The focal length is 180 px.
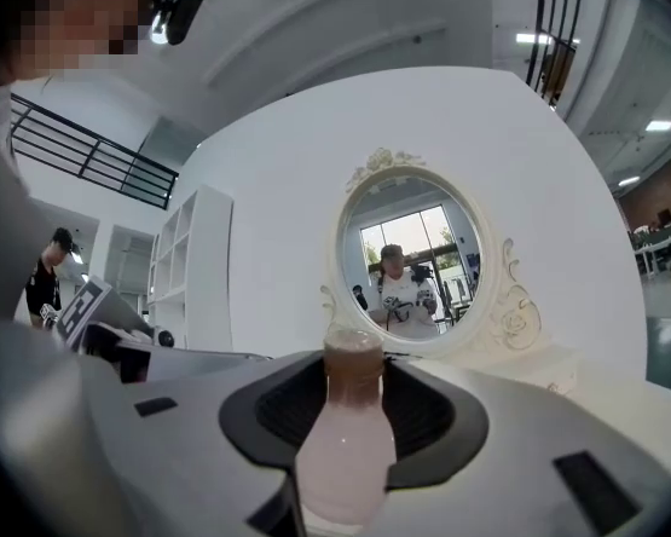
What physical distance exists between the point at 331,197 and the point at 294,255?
28.1cm

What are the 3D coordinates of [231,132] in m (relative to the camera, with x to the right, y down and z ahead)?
(-1.129, -1.406, 1.526)

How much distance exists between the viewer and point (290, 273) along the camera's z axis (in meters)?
0.752

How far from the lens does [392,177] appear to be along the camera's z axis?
59.1 cm

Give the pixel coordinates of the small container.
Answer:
(347, 450)

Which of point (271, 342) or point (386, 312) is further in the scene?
point (271, 342)

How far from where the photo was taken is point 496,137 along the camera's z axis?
408 millimetres

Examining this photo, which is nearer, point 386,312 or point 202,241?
point 386,312

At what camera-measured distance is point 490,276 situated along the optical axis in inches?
15.42

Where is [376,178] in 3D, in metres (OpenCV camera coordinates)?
(0.144, -0.325, 0.603)

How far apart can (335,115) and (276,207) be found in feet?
1.899

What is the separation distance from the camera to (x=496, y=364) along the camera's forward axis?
0.354 m

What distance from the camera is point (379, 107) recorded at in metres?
0.657

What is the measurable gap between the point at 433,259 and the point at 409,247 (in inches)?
3.36

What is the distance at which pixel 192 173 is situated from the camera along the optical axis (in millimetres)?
1900

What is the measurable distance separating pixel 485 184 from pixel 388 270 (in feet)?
1.355

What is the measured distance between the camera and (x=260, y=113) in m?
1.290

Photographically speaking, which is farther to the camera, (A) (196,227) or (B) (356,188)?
(A) (196,227)
